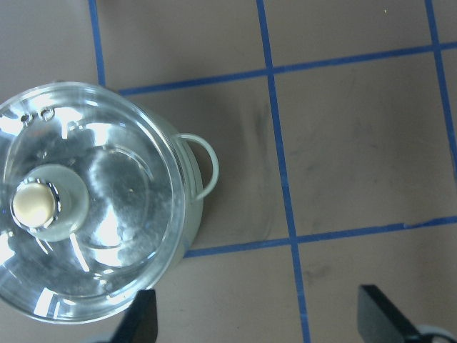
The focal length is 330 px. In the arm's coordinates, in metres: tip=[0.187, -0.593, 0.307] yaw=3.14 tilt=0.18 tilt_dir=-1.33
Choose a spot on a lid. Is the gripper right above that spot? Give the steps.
Lid: at (98, 248)
Where the gripper would land: (249, 232)
Offset right in the picture ~ -0.189 m
Offset up in the picture ~ -0.013 m
Picture right, in the arm's axes = (cos(yaw), sin(yaw)) = (cos(3.14), sin(3.14)) = (-1.000, 0.002)
Picture up, in the arm's axes = (-sin(yaw), cos(yaw)) = (-0.002, -1.000)
Move = offset right * picture right + offset up * picture up = -0.189 * (-1.000, 0.002) + (-0.013) * (-0.002, -1.000) = (0.189, 0.013) m
Goal = tip + move = (0.187, -0.593) + (0.189, 0.013) = (0.376, -0.580) m
Distance to move = sqrt(0.189**2 + 0.013**2) = 0.189 m
Lined up (within 0.02 m)? 0.189 >= 0.02, so no
